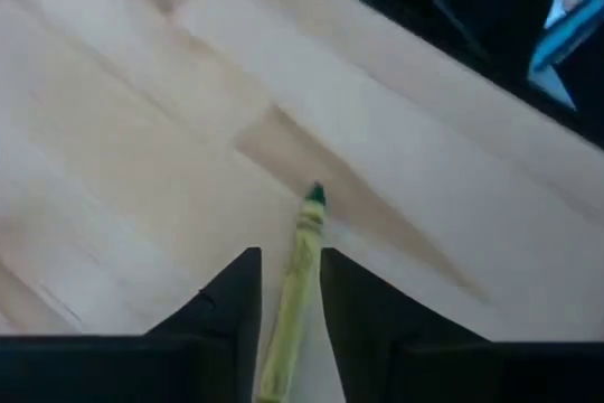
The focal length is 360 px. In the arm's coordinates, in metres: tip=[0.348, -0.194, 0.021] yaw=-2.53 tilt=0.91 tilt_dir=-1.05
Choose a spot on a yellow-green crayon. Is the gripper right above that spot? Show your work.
Yellow-green crayon: pixel (292, 293)
Where the gripper would land: (291, 277)
Gap right in the picture ≈ 0.000 m
Gap up in the picture ≈ -0.005 m
Picture right, in the arm's axes = (cos(yaw), sin(yaw)) = (cos(-2.53), sin(-2.53)) = (-0.819, -0.574)
Picture up, in the arm's axes = (-sin(yaw), cos(yaw)) = (0.574, -0.819)
Move = gap right × picture right + gap up × picture up = 0.000 × (-0.819, -0.574) + (-0.005) × (0.574, -0.819) = (-0.003, 0.004) m
New position = tip + move = (0.348, -0.194) + (-0.003, 0.004) = (0.345, -0.190) m
Distance to move = √((-0.003)² + 0.004²) = 0.005 m
Lined up (within 0.02 m)? 0.005 < 0.02, so yes
